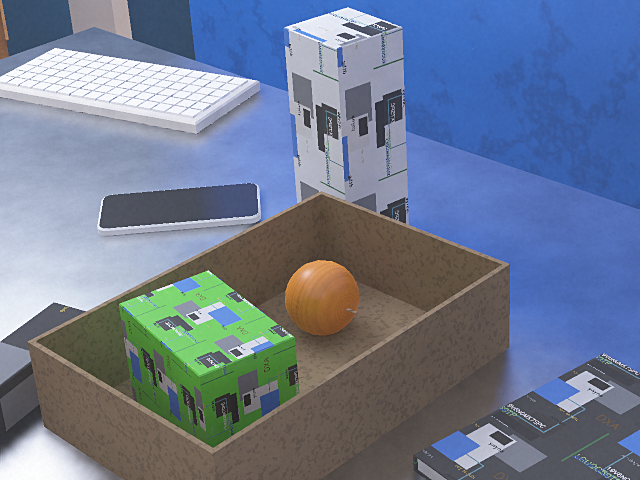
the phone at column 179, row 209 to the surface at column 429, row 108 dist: 0.46 m
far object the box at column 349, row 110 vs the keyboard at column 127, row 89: the keyboard
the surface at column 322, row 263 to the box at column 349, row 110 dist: 0.14 m
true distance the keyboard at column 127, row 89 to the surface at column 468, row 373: 0.67 m
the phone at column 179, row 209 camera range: 1.27 m
